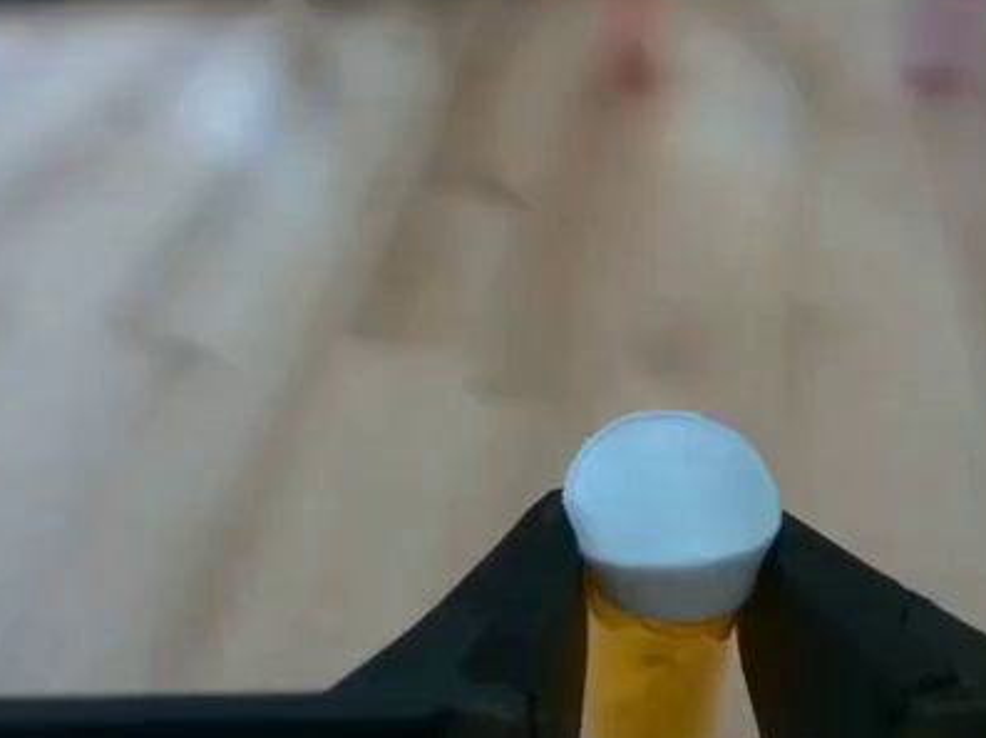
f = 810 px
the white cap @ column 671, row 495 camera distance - 9.1 cm
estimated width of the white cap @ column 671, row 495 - 2.4 cm
